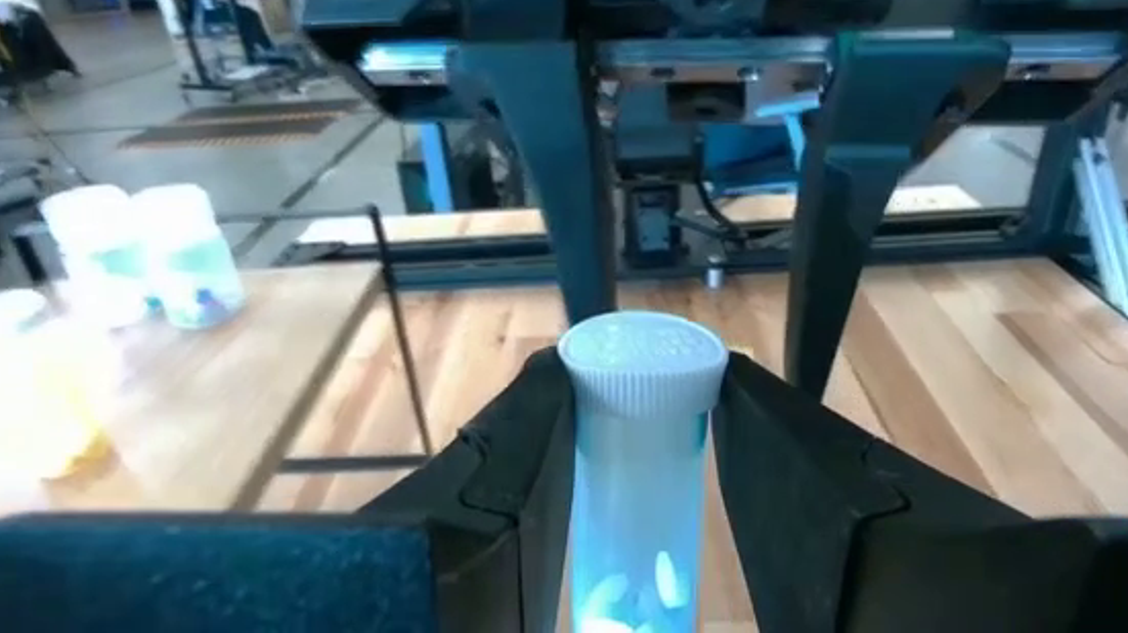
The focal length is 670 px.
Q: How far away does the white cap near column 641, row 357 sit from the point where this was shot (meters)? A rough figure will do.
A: 0.10
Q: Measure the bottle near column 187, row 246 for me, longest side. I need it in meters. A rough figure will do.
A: 0.07
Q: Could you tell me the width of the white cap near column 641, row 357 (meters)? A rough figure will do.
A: 0.02
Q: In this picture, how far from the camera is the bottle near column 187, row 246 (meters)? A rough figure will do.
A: 0.31
